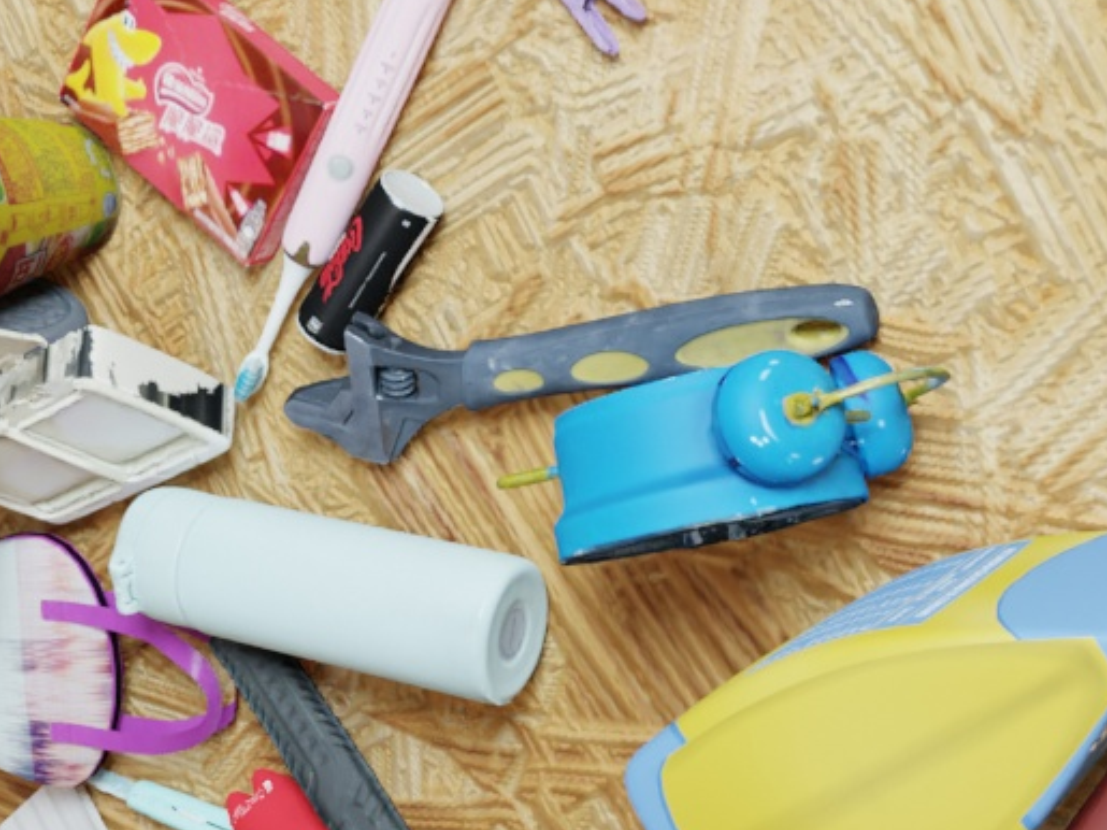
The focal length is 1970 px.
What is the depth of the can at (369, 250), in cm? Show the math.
Edges: (423, 179), (314, 344)
True size across the line of sight ≈ 8.6 cm
Apparent size = √((423 − 314)² + (344 − 179)²) = 198 px
Depth = focal length × true size ÷ apparent size = 1970 × 8.6 ÷ 198 = 85.6 cm
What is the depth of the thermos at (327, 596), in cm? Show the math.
Edges: (112, 549), (545, 637)
True size across the line of sight ≈ 20.1 cm
Apparent size = √((545 − 112)² + (637 − 549)²) = 442 px
Depth = focal length × true size ÷ apparent size = 1970 × 20.1 ÷ 442 = 89.6 cm
